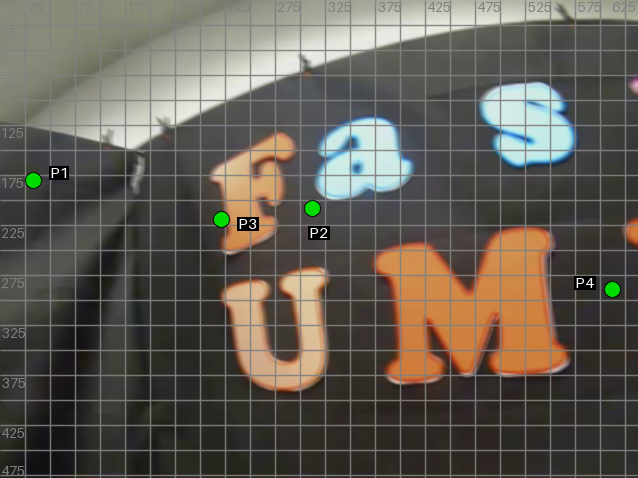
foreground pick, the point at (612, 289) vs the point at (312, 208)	the point at (612, 289)
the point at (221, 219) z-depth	1207 mm
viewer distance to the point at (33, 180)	1099 mm
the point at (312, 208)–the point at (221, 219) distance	302 mm
